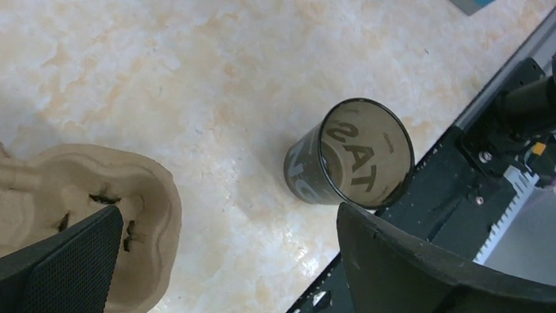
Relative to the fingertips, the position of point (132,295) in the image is lower.
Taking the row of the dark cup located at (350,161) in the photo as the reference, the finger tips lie below it.
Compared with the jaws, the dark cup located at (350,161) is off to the right.
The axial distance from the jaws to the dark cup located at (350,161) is 154mm.
